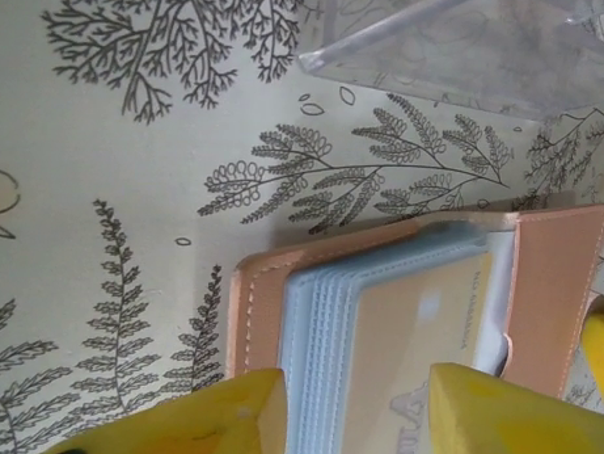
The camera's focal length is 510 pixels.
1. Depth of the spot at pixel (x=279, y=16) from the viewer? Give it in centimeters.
Approximately 10.1 centimeters
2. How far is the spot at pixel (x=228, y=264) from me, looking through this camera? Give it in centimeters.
Approximately 11.3 centimeters
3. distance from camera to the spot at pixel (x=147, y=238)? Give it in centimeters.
Approximately 10.0 centimeters
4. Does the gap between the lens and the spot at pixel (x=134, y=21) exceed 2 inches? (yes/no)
Yes
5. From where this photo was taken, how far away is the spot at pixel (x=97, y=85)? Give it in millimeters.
Approximately 87 millimeters
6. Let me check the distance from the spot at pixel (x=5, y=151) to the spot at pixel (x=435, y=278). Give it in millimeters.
Approximately 102 millimeters
